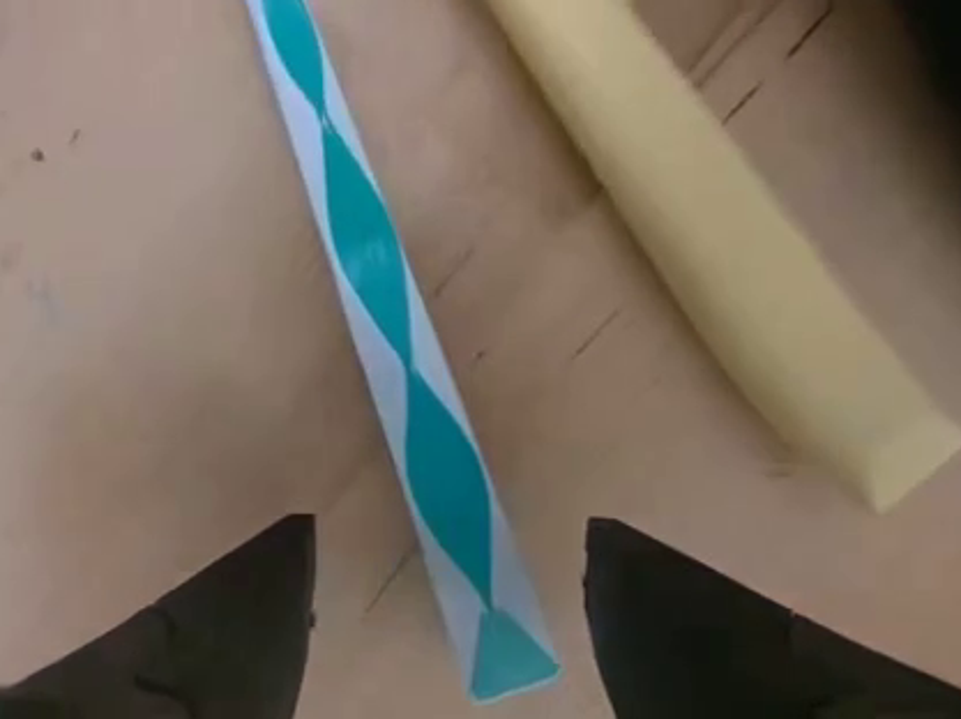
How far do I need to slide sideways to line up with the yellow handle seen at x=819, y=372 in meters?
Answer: Right by 0.051 meters
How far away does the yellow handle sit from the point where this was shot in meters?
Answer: ~0.107 meters
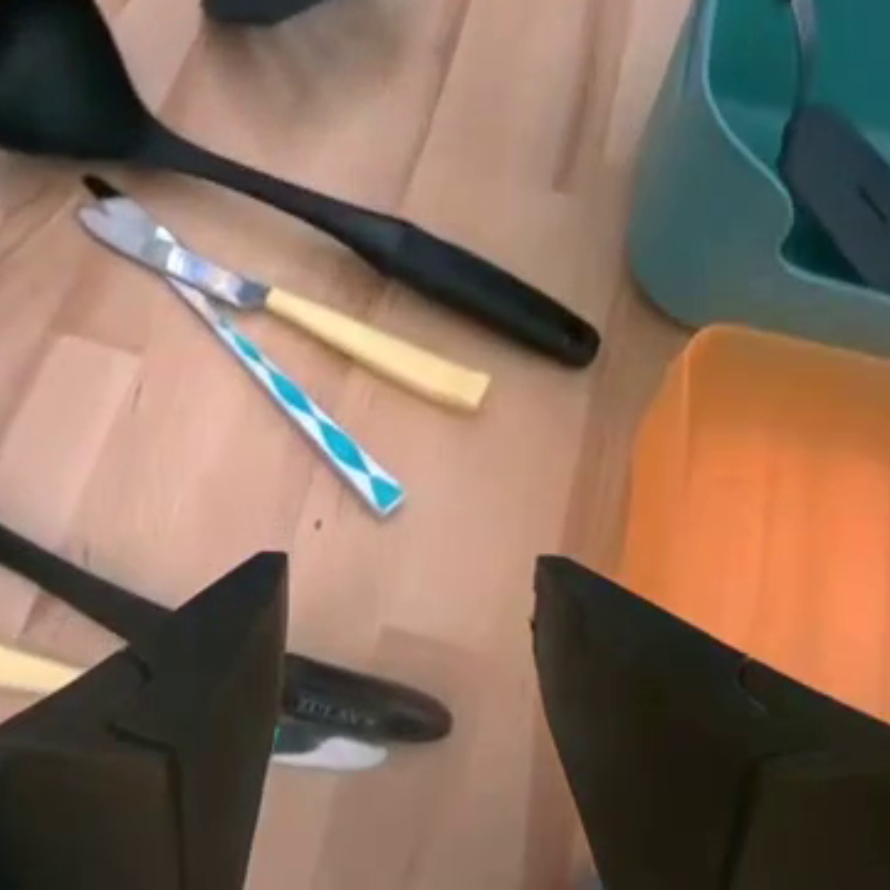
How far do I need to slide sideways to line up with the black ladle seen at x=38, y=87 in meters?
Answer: Left by 0.158 meters
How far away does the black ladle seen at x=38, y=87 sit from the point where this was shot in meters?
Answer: ~0.380 meters
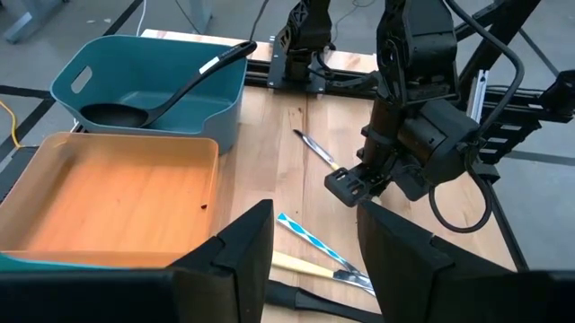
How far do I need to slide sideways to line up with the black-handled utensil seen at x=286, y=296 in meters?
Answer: Left by 0.016 meters
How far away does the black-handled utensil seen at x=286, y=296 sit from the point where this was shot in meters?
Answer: ~0.367 meters
